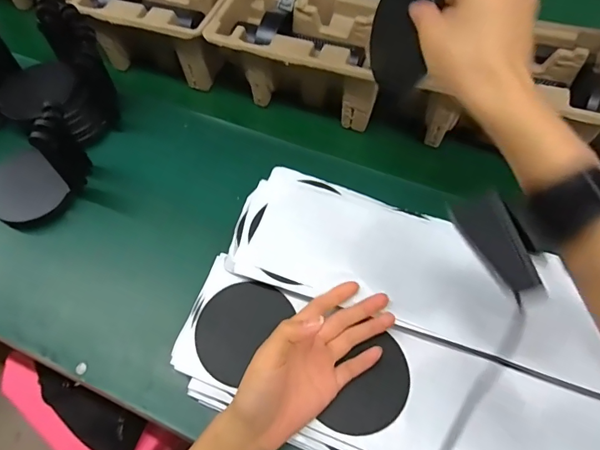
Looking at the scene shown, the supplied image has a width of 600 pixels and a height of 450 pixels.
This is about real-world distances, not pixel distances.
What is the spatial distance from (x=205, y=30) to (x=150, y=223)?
0.25m

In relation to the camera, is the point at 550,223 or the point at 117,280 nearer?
the point at 550,223

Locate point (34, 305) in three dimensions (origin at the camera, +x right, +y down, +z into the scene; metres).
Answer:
(-0.310, 0.094, 0.483)

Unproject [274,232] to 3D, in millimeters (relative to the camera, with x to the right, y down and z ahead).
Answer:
(-26, 7, 424)

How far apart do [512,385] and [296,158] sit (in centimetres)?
35.8

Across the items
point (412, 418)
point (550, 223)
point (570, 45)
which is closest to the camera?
point (550, 223)

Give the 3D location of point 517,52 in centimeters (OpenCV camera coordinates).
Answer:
(13.3, -10.6, 26.6)

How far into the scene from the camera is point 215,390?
0.39 meters

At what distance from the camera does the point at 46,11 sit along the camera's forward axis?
17.05 inches

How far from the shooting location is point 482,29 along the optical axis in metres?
0.26

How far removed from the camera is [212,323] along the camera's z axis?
15.91 inches

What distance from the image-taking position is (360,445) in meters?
0.36

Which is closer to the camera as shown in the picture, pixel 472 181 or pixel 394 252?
pixel 394 252

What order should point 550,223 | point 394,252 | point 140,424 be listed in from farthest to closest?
point 140,424 > point 394,252 > point 550,223

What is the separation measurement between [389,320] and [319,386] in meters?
0.08

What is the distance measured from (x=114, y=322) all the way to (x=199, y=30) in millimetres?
375

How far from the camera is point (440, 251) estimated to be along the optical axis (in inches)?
16.70

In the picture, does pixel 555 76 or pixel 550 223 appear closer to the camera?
pixel 550 223

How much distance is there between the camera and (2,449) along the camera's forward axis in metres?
1.00

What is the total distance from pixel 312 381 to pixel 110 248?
32.3 centimetres

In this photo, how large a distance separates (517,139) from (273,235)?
0.23 meters

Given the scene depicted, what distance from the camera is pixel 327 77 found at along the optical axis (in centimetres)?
54.3

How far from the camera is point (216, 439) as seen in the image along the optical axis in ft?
1.09
